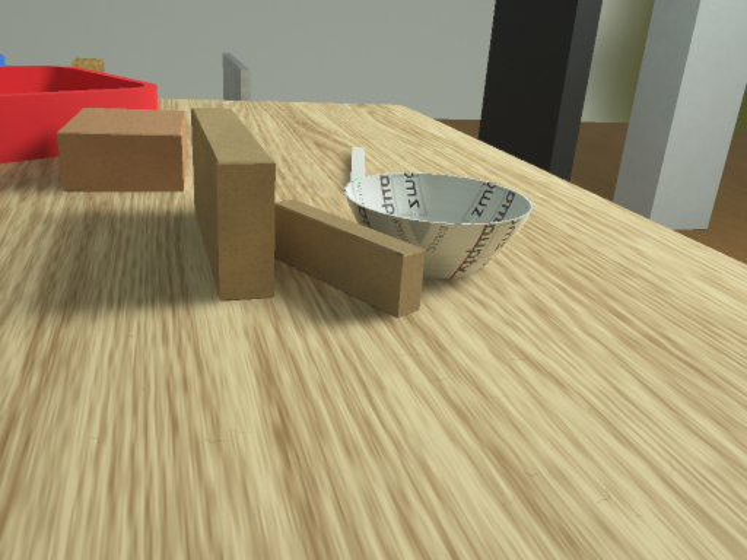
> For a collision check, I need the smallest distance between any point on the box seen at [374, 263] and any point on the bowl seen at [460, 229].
0.8 centimetres
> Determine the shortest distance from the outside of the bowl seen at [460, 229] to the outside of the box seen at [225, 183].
3.9 centimetres
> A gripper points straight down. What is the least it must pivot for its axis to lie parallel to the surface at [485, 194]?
24°
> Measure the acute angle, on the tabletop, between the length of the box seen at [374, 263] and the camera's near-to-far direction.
46°
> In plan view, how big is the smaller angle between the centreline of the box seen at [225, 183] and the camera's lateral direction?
72°
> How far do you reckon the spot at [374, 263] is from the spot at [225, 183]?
6.3 centimetres
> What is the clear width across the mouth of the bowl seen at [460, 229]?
8.4 centimetres
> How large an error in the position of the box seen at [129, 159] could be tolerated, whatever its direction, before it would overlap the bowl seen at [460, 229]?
12.2 centimetres
